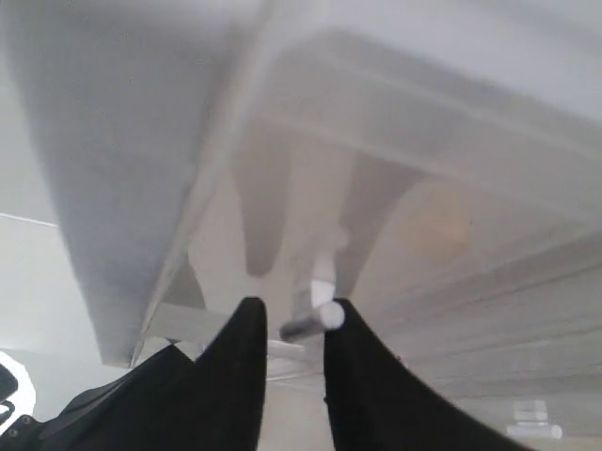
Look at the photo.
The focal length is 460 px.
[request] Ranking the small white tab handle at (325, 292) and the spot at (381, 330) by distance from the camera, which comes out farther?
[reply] the spot at (381, 330)
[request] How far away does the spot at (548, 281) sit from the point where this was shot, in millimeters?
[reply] 90 mm
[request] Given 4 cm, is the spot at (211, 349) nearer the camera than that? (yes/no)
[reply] no
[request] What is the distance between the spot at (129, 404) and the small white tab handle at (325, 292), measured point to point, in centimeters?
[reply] 18.4 cm
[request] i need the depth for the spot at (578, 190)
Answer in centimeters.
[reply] 6.2 cm
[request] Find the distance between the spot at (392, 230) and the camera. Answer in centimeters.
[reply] 7.8 cm
